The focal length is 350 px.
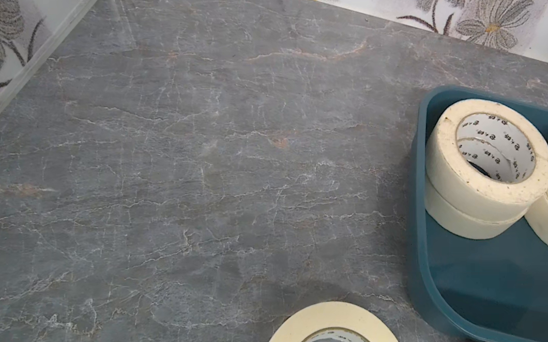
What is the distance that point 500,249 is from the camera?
1.080 feet

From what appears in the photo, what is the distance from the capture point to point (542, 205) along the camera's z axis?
0.32m

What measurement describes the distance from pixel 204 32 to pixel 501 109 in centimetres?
37.4

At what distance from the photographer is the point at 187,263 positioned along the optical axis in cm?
32.0

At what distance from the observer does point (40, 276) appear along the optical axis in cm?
31.2

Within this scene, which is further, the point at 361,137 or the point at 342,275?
the point at 361,137

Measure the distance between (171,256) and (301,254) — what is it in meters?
0.12

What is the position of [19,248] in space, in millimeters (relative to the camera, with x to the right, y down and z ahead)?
(-208, 62, 324)

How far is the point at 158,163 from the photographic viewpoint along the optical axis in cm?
37.4

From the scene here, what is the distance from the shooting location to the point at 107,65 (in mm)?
441

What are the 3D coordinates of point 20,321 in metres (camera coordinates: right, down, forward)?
(-0.189, 0.108, 0.294)

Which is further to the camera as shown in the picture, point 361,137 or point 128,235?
point 361,137

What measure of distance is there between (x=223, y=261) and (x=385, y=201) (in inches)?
6.93

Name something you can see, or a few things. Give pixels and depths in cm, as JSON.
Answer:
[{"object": "teal box", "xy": [519, 299], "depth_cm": 30.3}]

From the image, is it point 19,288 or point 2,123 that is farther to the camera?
point 2,123

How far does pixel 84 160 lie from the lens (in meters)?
0.37

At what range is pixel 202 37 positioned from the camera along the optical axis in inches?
18.83

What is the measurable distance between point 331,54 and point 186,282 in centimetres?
33.2
